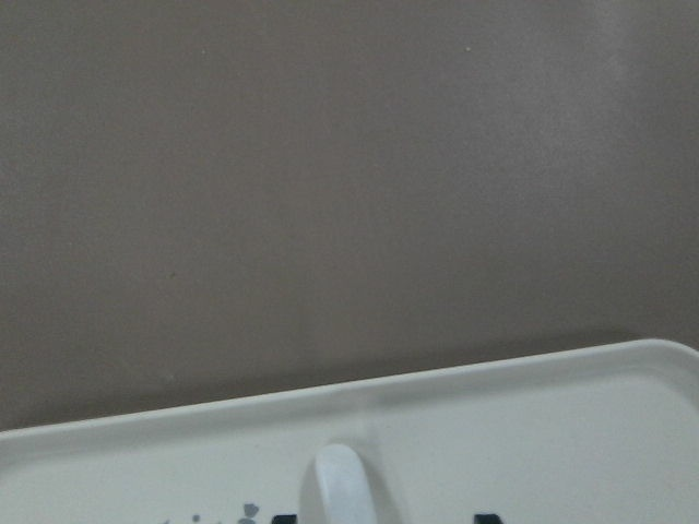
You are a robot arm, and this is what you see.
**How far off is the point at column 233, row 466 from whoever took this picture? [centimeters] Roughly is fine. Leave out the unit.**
19

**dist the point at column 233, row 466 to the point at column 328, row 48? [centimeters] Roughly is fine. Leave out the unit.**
19

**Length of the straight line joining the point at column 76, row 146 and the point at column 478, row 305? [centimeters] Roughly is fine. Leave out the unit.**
19

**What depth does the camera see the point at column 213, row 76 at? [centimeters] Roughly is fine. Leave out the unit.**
24

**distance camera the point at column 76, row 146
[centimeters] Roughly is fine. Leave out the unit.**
23

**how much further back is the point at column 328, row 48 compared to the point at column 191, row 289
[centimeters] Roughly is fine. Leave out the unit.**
4

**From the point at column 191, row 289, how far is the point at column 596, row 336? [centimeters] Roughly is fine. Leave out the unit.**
17

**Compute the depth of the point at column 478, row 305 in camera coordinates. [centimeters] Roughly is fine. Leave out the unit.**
21

